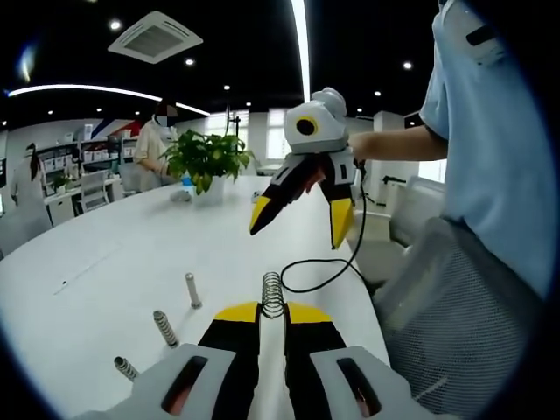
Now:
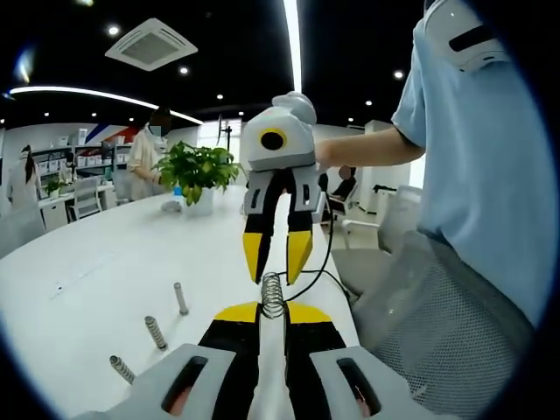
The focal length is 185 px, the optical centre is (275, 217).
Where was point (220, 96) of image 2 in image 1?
[226, 87]
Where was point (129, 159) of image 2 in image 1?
[136, 151]
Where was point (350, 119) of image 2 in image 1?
[359, 109]
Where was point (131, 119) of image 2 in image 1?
[137, 112]
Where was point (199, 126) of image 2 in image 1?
[205, 117]
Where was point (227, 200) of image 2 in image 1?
[238, 189]
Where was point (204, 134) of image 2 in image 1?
[211, 125]
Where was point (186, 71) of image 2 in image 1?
[192, 62]
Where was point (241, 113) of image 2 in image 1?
[248, 103]
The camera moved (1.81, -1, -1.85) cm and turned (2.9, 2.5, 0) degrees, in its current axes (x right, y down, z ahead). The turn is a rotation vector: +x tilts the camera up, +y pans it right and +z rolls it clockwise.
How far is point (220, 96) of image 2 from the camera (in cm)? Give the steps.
In image 1: (226, 87)
Lens distortion: too large to triangulate
Depth by eye ≈ 382.9 cm
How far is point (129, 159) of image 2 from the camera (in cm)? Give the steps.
In image 1: (136, 151)
Lens distortion: too large to triangulate
Depth by eye ≈ 108.4 cm
